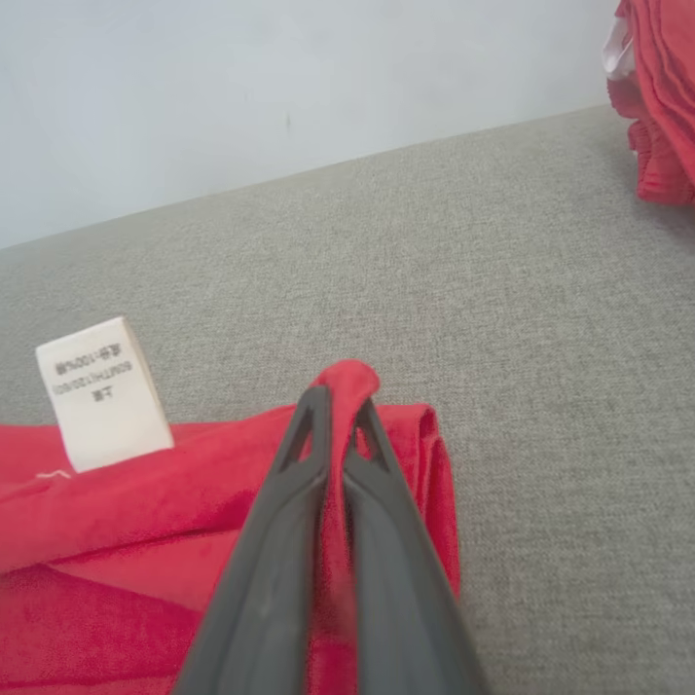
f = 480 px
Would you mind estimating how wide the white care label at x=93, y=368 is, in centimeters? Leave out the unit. 2.3
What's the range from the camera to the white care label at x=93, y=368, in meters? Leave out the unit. 0.113
